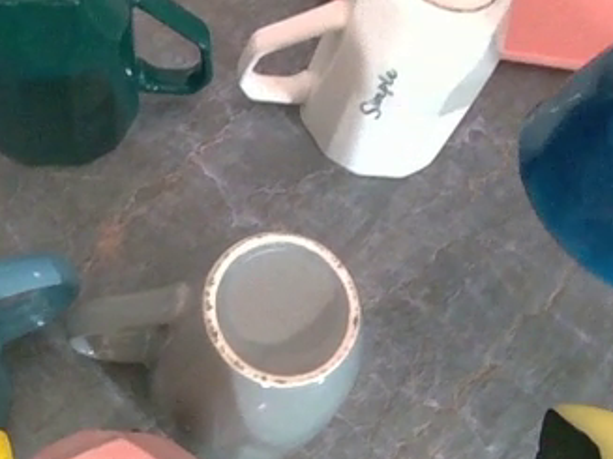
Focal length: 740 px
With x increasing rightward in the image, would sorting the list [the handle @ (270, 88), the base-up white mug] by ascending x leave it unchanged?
yes
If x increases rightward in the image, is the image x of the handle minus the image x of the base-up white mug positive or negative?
negative
